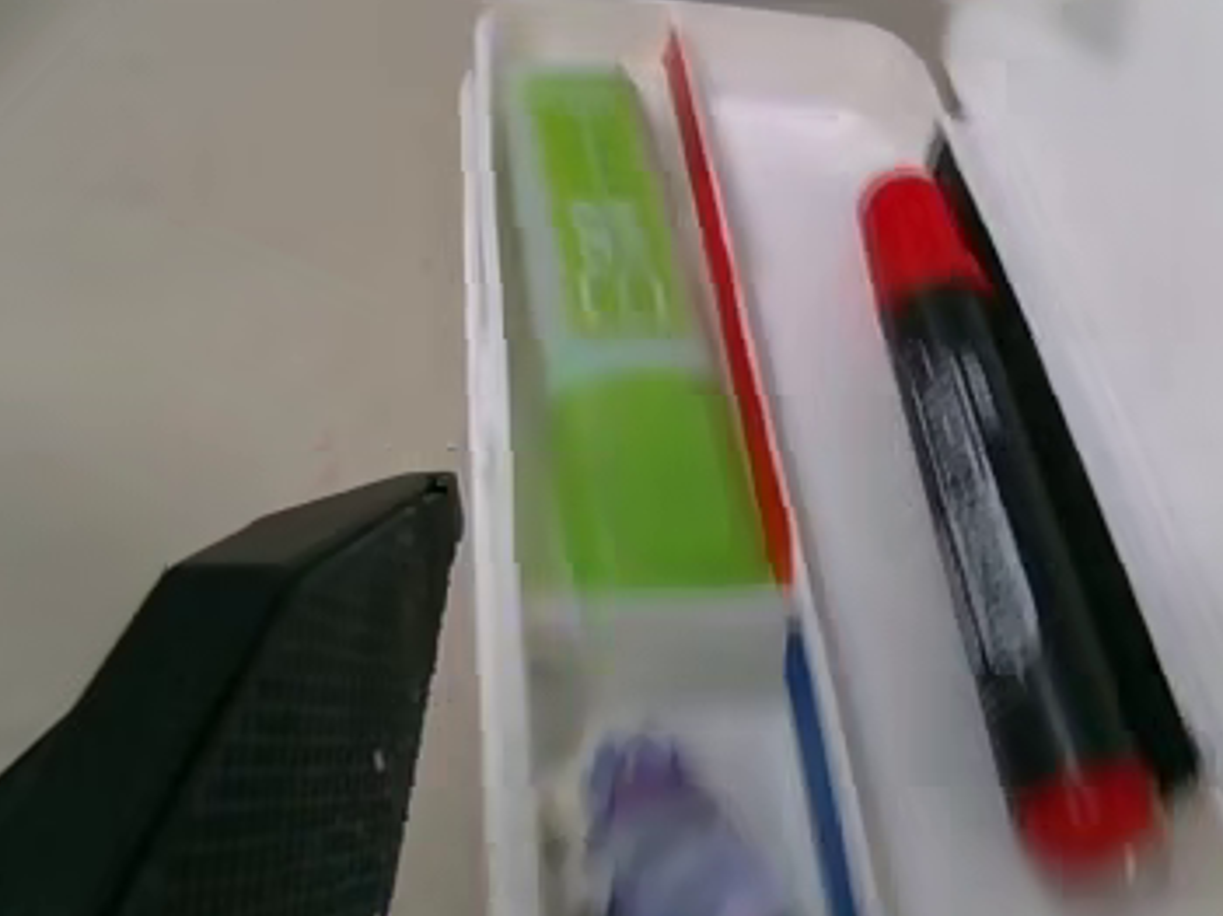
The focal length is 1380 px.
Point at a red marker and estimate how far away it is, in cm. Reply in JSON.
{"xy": [1084, 795], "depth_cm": 17.2}
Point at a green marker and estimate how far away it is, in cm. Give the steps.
Pixel: (641, 428)
Edge pixels: (539, 351), (696, 317)
Span in pixels = √((696 - 539)² + (351 - 317)²) = 161 px
Real span ≈ 2.5 cm
Distance from the camera = focal length × real span / span in pixels = 1380 × 2.5 / 161 = 21.4 cm
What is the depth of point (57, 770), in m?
0.06
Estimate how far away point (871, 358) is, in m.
0.24
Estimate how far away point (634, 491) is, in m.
0.19
